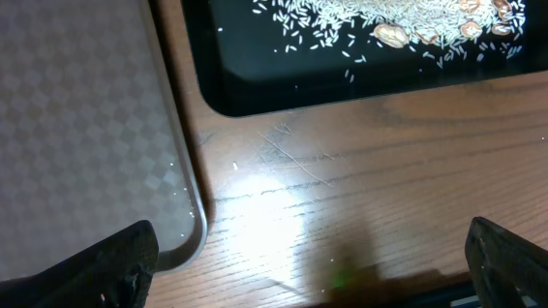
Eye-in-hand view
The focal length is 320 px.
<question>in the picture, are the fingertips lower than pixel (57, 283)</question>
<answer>No.</answer>
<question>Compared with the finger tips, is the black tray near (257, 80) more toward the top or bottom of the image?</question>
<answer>Top.</answer>
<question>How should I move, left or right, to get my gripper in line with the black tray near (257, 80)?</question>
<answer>Left.</answer>
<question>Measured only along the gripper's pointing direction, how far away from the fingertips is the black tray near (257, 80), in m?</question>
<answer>0.182 meters.</answer>
